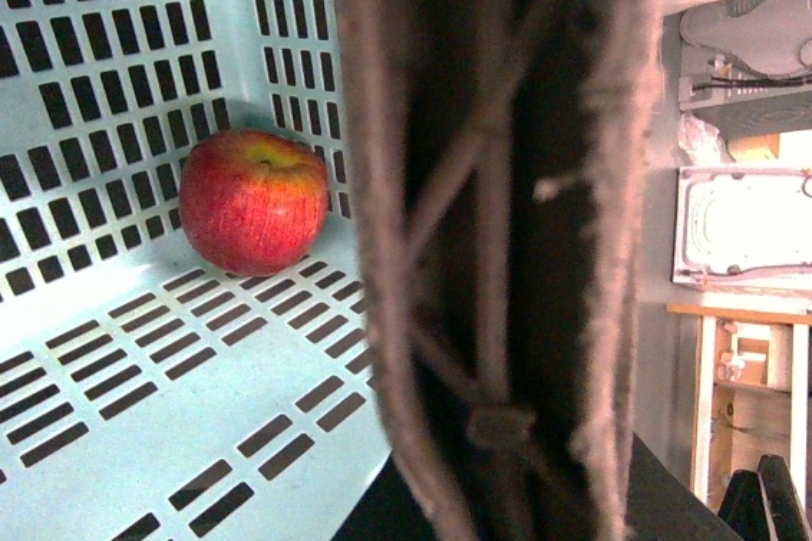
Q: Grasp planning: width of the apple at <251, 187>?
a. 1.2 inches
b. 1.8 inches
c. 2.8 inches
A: c
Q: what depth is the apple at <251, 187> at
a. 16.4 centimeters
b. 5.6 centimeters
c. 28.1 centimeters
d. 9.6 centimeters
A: c
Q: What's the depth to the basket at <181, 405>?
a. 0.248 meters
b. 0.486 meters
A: a
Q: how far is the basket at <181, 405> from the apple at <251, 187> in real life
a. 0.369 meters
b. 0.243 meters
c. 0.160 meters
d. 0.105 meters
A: d
